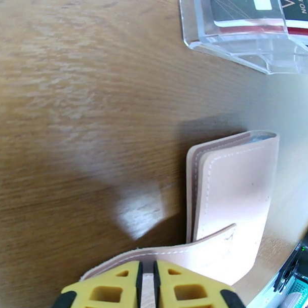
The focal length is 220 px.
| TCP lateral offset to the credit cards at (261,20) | Right: 5 cm |
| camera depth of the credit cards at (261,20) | 7 cm |
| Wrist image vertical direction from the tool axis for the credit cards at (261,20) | Up |
